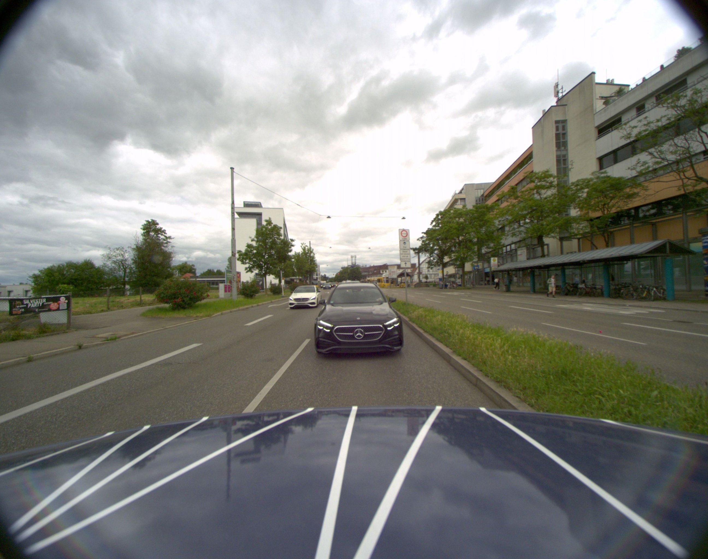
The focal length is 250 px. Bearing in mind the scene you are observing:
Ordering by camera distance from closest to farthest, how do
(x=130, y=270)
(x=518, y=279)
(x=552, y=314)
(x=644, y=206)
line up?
(x=552, y=314) < (x=644, y=206) < (x=518, y=279) < (x=130, y=270)

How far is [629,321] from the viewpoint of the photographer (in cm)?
1010

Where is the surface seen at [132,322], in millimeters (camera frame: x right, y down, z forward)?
(-10179, 1849, 11359)

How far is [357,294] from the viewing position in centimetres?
691

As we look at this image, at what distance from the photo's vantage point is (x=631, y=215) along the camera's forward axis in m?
29.2

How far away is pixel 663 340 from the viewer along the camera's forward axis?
6.81m

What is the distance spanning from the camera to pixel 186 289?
13873 millimetres

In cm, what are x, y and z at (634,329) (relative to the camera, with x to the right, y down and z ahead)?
(938, 159, 835)

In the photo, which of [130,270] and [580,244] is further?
[130,270]

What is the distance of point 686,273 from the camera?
19058 mm

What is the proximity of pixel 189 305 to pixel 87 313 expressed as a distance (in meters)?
5.67

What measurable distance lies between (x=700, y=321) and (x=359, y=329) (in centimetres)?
1452

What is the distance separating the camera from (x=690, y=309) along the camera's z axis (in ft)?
39.7

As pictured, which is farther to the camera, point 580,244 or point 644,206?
point 580,244

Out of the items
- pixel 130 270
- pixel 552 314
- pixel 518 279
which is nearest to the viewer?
pixel 552 314

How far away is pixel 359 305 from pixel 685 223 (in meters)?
28.2

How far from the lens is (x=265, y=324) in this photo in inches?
411

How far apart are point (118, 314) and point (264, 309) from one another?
8055 mm

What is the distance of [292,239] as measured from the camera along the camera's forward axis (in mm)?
28371

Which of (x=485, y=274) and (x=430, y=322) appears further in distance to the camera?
(x=485, y=274)

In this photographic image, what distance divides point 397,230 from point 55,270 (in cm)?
4971

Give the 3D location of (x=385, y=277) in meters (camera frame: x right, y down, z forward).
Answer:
(9.10, -1.48, 74.13)

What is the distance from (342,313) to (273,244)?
23.5 m
